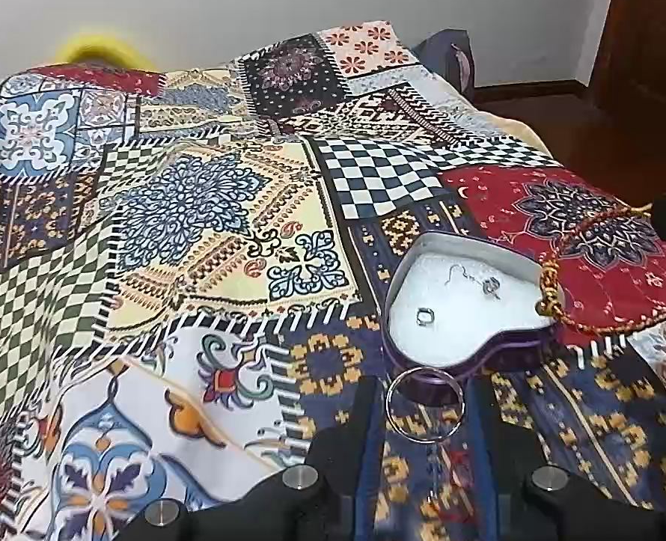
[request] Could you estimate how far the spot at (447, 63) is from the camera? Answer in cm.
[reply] The camera is 132.4 cm from the spot at (447, 63).
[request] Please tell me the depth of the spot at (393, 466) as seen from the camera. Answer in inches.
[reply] Roughly 7.8 in from the viewpoint.
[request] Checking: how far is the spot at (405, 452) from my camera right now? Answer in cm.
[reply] Roughly 20.4 cm from the viewpoint.
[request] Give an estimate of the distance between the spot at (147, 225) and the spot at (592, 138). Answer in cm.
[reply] approx 186.2 cm
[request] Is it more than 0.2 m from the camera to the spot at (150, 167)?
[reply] Yes.
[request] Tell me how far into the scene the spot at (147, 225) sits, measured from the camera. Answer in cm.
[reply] Roughly 33.2 cm.
